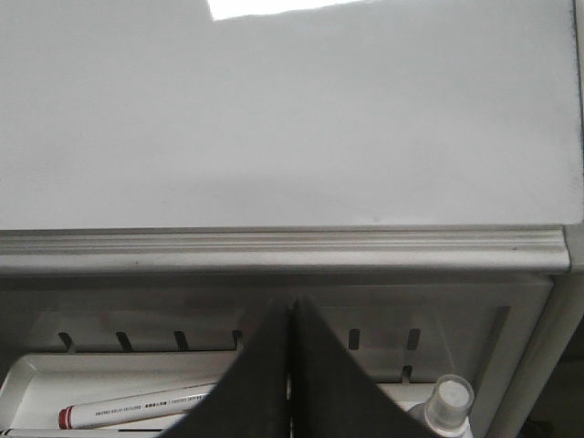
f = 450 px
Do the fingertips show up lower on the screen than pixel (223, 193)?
Yes.

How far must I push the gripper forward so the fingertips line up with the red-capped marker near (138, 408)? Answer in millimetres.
The red-capped marker near (138, 408): 132 millimetres.

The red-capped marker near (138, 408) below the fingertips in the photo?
Yes.

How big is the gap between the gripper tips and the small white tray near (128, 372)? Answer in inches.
My estimate: 10.0 inches.

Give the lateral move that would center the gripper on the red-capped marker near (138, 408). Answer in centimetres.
From here, 10.1 centimetres to the left.

